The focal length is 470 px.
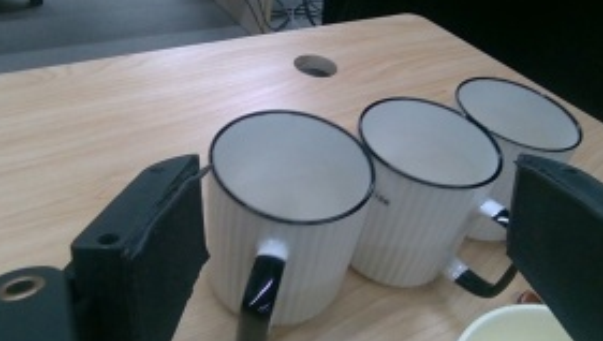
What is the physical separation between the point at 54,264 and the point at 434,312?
0.774 feet

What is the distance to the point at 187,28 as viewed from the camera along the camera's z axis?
180.3 centimetres

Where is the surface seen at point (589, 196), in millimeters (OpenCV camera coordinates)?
(48, 4, 76)

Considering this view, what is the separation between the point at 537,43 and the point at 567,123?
3.642ft

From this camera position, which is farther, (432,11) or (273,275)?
(432,11)

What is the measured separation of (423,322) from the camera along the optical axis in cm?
29.1

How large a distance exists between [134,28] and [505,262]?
67.14 inches

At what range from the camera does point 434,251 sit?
279 mm

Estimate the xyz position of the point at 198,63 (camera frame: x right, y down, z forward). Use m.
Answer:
(-0.107, -0.112, 0.484)

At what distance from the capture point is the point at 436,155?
31.2 cm

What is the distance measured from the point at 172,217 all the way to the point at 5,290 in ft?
0.083

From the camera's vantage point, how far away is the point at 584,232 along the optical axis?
0.075 m

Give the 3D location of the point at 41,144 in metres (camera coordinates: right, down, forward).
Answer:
(-0.199, -0.020, 0.358)

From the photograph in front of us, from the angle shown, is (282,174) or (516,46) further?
(516,46)

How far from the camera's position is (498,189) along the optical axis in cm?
30.6

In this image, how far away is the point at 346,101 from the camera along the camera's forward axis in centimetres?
47.2

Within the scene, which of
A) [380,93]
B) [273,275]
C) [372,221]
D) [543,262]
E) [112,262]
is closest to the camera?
[112,262]

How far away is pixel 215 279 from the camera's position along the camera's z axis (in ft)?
0.883

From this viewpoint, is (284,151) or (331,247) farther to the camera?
(284,151)

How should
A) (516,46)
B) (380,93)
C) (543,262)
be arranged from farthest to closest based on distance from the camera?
(516,46) > (380,93) > (543,262)

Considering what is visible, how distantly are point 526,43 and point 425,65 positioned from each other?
3.002 ft

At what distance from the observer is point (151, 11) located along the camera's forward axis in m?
1.867

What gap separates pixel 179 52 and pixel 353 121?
20.1cm
